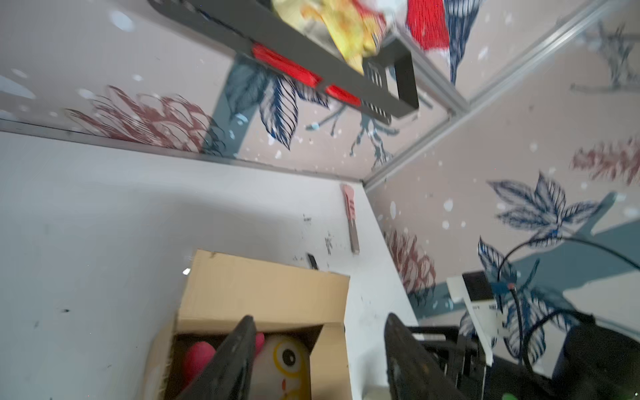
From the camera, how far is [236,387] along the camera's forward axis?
7.7 cm

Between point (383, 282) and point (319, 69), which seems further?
point (383, 282)

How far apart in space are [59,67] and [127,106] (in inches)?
3.51

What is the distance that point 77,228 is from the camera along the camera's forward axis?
33.4 cm

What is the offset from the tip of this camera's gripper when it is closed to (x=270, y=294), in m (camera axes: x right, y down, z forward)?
(-0.061, 0.068, 0.194)

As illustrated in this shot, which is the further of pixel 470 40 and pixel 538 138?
pixel 538 138

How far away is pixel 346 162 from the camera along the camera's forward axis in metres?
0.820

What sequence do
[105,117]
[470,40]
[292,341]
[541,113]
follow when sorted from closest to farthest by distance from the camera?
[292,341], [105,117], [470,40], [541,113]

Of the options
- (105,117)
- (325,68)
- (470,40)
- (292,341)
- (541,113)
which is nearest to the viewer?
(325,68)

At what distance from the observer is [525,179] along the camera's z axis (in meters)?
0.598

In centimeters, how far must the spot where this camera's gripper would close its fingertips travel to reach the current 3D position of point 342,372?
28.2

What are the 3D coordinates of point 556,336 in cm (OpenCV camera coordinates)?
(57.2, 31.9, 54.0)

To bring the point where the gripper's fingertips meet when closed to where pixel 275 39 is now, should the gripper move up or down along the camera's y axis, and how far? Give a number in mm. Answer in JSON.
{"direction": "up", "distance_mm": 200}

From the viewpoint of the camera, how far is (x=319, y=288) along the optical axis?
33.2 cm

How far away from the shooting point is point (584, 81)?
532 mm

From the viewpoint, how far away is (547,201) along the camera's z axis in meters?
0.563

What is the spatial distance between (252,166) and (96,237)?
1.134 ft

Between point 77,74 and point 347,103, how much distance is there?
42.1cm

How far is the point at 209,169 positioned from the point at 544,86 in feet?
2.845

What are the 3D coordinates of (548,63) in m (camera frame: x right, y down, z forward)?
(0.595, -0.317, 0.580)

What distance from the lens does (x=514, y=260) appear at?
606mm

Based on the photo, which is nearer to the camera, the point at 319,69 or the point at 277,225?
the point at 319,69

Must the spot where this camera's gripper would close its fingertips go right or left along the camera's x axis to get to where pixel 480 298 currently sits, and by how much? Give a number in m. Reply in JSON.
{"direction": "right", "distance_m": 0.191}

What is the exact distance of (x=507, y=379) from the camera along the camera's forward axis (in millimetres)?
240

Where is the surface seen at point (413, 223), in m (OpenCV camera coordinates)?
(0.347, 0.096, 0.824)

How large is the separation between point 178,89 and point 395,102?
1.286 feet

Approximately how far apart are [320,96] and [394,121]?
0.281 metres
